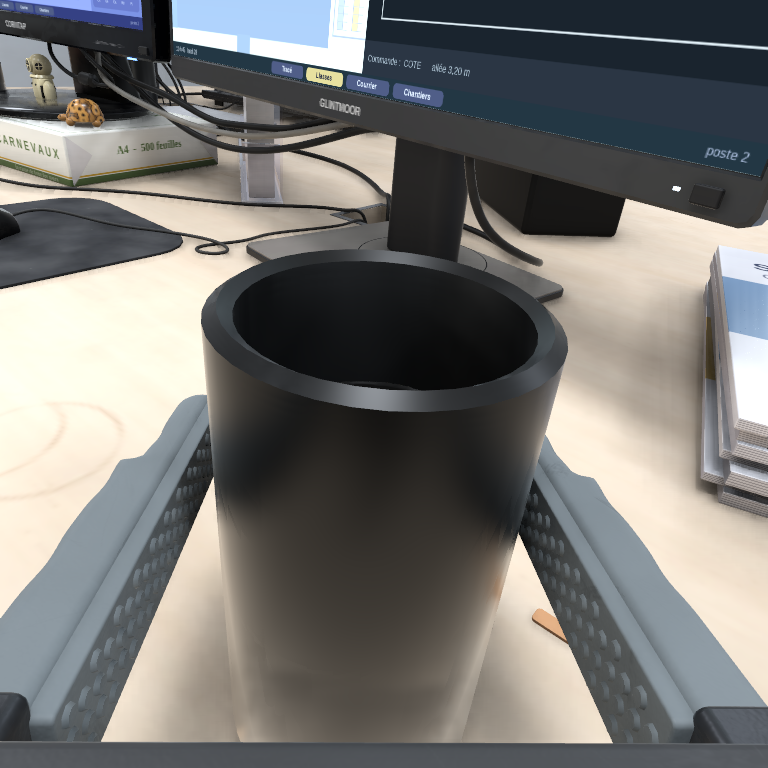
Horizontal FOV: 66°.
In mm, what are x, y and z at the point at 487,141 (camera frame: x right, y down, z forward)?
(55, -128, 312)

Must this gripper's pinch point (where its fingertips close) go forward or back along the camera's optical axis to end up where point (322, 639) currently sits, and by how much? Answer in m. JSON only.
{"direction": "back", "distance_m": 0.053}

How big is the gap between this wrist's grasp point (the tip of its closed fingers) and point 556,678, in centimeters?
10.4

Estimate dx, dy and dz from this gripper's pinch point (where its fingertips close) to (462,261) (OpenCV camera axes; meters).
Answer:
(0.074, -0.118, 0.340)

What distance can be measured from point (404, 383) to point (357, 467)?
6.8 centimetres

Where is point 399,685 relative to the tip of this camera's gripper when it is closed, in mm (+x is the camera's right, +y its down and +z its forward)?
(10, 49, -45)

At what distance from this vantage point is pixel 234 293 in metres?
0.117

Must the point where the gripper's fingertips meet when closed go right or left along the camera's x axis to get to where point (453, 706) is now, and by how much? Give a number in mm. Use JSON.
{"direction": "right", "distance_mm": 23}

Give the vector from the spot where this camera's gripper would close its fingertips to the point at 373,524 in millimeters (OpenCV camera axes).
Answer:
(5, 10, -70)

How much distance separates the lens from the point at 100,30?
0.588 metres

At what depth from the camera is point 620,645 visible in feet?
0.292

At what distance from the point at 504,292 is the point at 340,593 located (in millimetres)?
71

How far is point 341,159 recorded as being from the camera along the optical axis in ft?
2.936

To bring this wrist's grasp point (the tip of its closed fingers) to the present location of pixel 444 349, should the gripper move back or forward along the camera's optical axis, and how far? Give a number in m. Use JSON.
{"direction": "back", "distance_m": 0.020}

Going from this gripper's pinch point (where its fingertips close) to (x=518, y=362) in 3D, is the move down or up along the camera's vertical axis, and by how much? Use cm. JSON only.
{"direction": "up", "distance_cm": 1.8}

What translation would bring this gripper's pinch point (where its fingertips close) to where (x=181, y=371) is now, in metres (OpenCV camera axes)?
(-0.106, -0.020, 0.163)

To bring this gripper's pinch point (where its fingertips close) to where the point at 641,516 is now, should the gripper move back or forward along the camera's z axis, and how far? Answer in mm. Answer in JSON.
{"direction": "forward", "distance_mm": 91}

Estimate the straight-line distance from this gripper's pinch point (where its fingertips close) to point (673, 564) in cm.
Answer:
15.2

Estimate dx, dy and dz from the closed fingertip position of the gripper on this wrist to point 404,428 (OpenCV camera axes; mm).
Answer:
(10, -6, -80)

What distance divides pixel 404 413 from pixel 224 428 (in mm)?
36
